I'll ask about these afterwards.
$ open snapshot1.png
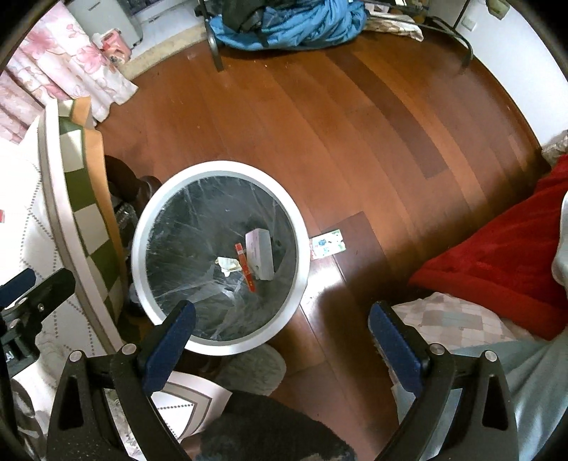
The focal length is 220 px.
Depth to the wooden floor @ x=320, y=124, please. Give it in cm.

55.4 cm

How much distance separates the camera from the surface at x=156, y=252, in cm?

29.7 cm

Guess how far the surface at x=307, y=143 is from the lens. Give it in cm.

54.8 cm

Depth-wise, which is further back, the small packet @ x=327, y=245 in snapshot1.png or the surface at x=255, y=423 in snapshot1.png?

the small packet @ x=327, y=245 in snapshot1.png

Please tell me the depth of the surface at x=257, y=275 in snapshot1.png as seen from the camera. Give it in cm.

44.6 cm

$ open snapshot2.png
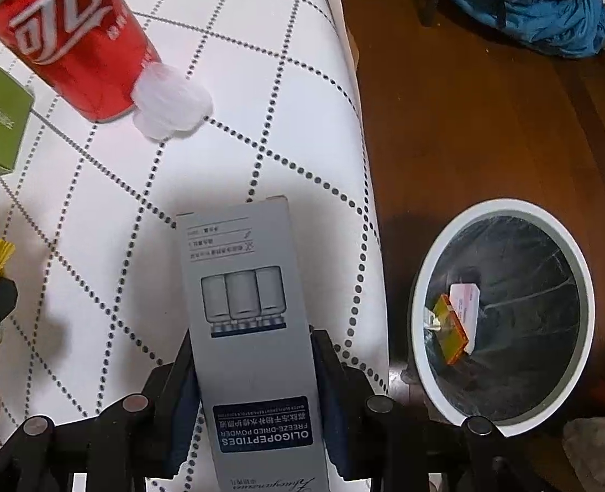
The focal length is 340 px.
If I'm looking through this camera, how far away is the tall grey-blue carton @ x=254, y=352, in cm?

9.2 cm

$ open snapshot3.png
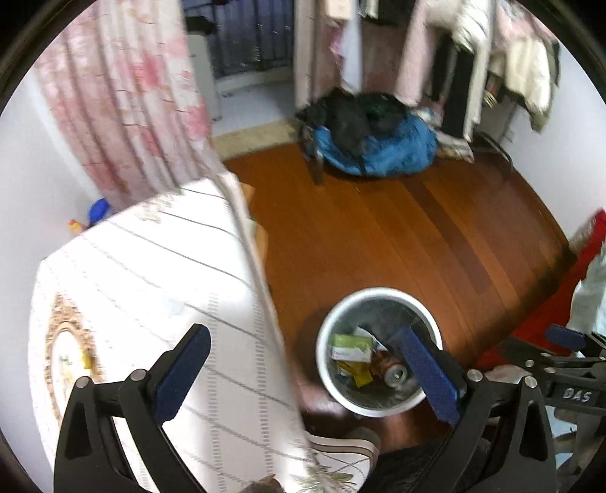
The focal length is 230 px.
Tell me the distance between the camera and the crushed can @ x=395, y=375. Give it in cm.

46.4 cm

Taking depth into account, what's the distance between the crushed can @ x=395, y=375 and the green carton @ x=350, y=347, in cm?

14.0 cm

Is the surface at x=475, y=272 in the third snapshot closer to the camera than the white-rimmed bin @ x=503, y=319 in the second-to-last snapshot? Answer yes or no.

no

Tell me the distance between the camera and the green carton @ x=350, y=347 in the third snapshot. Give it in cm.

47.3 cm

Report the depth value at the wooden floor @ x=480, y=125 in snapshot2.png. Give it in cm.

63.3 cm

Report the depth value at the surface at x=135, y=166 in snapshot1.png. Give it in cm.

58.5 cm

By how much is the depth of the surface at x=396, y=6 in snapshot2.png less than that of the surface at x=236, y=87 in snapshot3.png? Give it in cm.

104.6 cm

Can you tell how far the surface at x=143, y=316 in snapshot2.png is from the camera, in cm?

14.8 cm

